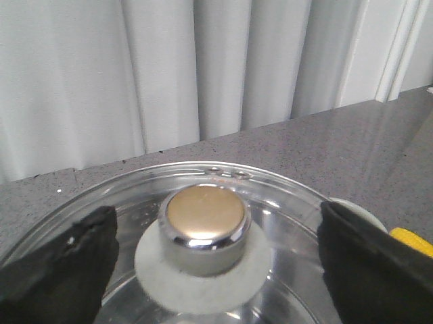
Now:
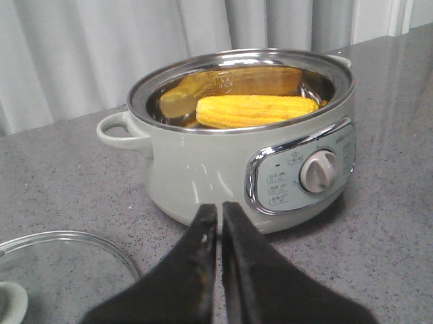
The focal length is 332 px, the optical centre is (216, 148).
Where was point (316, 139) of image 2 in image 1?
out of view
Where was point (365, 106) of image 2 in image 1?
hidden
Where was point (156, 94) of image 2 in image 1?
hidden
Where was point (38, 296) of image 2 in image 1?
out of view
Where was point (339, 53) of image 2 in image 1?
[323, 118]
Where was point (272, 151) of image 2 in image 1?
out of view
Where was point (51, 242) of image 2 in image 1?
out of view
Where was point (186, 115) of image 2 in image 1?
hidden
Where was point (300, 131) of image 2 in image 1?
out of view
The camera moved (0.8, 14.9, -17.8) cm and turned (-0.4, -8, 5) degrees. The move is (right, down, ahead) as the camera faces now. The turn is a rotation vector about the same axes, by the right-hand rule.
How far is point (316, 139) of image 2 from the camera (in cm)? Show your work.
In image 1: out of view, so can't triangulate
Depth ≈ 27.8 cm
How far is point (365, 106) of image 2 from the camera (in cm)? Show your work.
In image 1: hidden, so can't triangulate
Depth ≈ 58.9 cm
